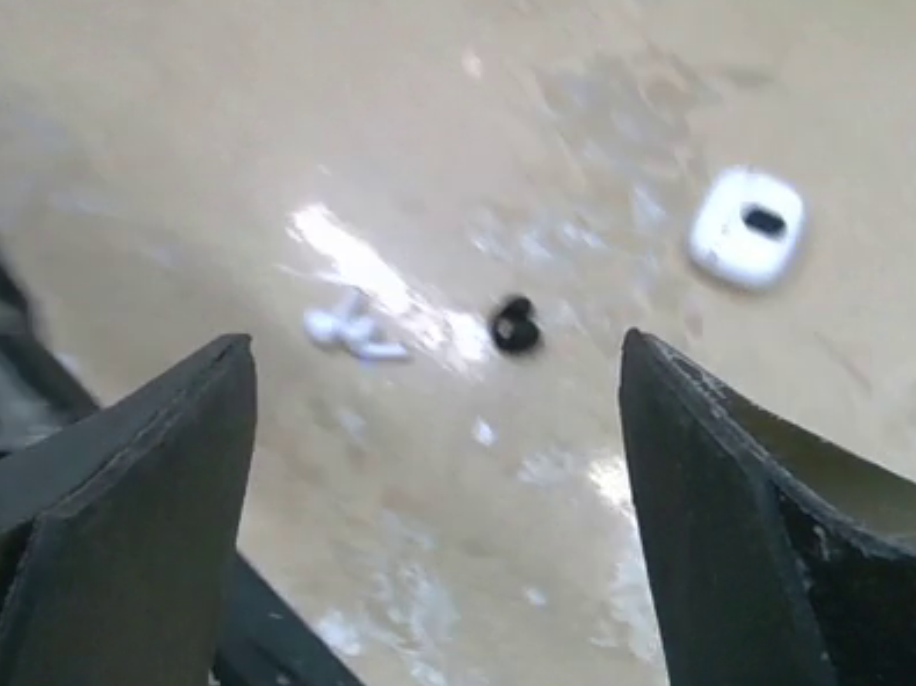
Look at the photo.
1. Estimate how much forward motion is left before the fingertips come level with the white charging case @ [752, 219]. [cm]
18.3 cm
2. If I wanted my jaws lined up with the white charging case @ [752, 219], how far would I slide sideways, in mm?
right by 137 mm
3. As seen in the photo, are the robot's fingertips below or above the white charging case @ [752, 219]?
below
